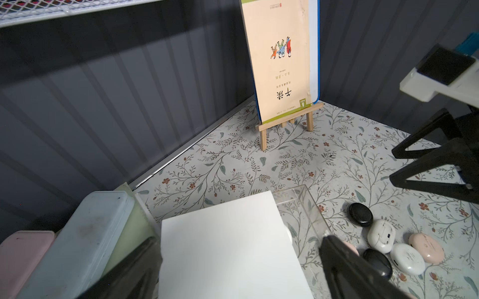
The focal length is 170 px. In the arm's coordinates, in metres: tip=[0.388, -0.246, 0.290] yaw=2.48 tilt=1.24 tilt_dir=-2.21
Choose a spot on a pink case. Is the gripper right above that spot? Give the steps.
Pink case: pixel (423, 242)
Spot straight below the gripper: (248, 283)
Offset right in the image: about 0.333 m
Offset up in the image: about 0.074 m
Image right, in the arm's axes = (cos(yaw), sin(yaw)) = (cos(2.48), sin(2.48)) = (-0.789, 0.614)
Image up, in the arm's axes = (-sin(yaw), cos(yaw)) = (-0.614, -0.789)
Move = offset right * image right + offset up * image up = 0.333 * (-0.789, 0.614) + 0.074 * (-0.614, -0.789) = (-0.308, 0.146) m
Target = tip + move = (0.388, -0.246) + (-0.308, 0.146) = (0.080, -0.100) m
Distance to move = sqrt((-0.308)^2 + 0.146^2) = 0.341 m
Lined up (within 0.02 m)? 0.341 >= 0.02, so no
